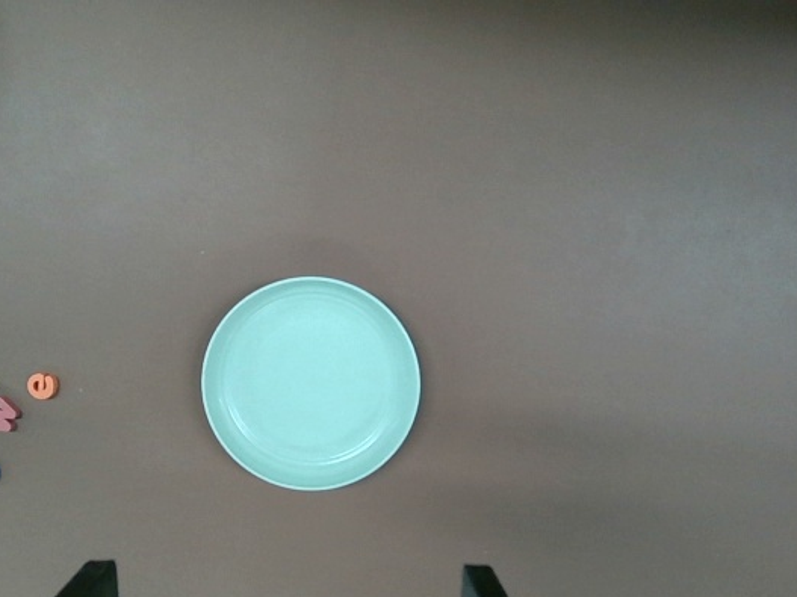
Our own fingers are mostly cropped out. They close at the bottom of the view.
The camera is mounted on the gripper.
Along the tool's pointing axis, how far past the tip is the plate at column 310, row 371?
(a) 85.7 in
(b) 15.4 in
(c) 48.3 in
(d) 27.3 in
b
